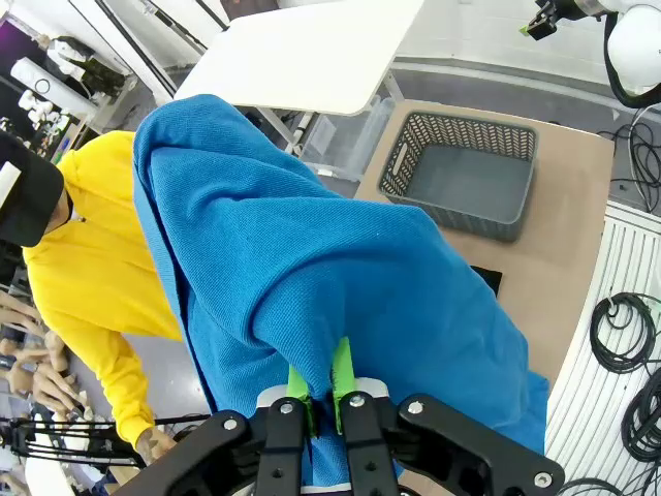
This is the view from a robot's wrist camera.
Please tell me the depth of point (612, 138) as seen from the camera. around 1.42 m
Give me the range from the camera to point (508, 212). around 0.74 m
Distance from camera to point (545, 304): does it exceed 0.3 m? yep
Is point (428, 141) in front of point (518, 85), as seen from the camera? yep
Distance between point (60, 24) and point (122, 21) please around 2.11 m
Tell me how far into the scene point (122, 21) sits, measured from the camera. around 2.62 m
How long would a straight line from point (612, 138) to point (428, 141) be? around 1.32 m
